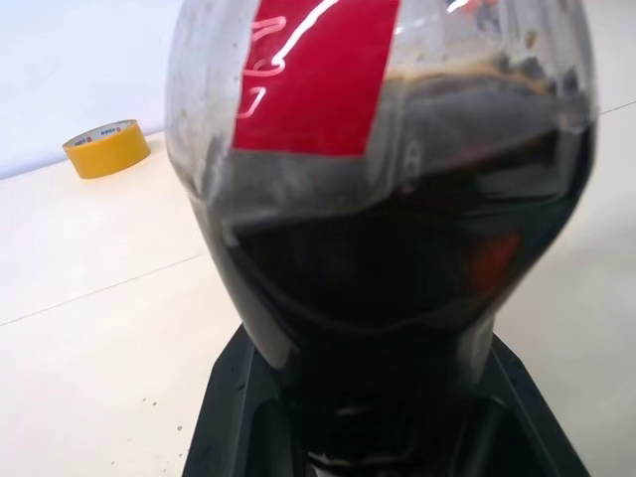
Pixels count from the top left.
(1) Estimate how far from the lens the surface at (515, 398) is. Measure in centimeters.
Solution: 6.4
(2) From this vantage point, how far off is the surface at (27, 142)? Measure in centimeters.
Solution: 52.1
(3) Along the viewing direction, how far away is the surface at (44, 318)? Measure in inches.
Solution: 8.9
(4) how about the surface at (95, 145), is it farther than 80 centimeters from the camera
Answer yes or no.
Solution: No.
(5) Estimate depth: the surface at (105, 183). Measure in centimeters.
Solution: 41.6
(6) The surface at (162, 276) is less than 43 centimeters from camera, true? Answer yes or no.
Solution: Yes.
